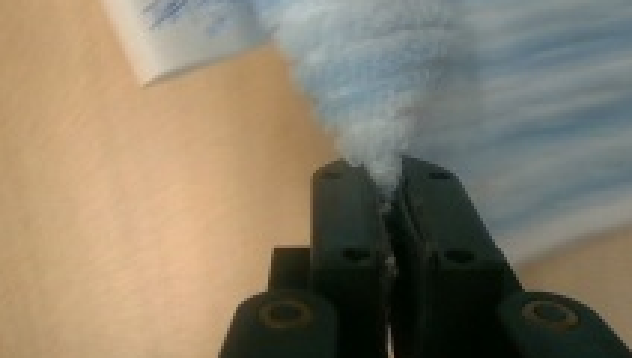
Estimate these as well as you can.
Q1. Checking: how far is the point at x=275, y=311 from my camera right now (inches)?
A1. Roughly 3 in.

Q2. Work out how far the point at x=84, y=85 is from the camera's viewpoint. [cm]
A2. The point at x=84, y=85 sits about 16 cm away.

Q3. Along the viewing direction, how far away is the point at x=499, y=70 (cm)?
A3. 16 cm, roughly.

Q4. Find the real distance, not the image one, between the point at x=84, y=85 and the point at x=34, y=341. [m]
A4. 0.07 m

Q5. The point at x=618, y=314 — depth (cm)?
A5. Close to 16 cm.

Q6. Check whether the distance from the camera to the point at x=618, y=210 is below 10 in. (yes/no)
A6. Yes

